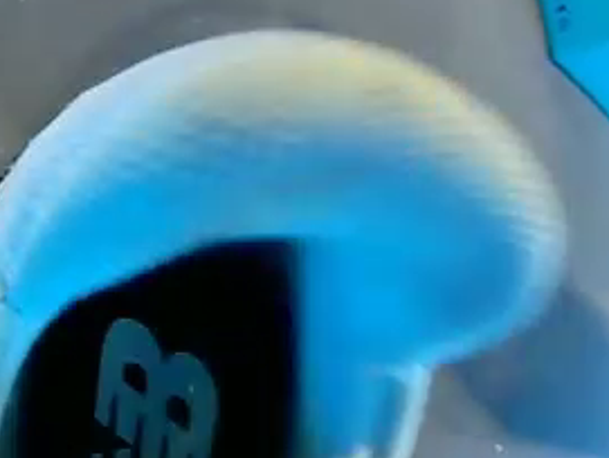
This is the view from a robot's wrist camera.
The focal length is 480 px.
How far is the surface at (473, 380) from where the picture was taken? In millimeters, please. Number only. 208
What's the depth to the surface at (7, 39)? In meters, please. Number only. 0.117
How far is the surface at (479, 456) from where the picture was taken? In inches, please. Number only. 8.3
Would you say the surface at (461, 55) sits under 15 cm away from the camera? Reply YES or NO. NO
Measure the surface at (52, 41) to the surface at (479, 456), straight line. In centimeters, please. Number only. 25.6
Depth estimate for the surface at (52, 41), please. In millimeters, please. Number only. 125
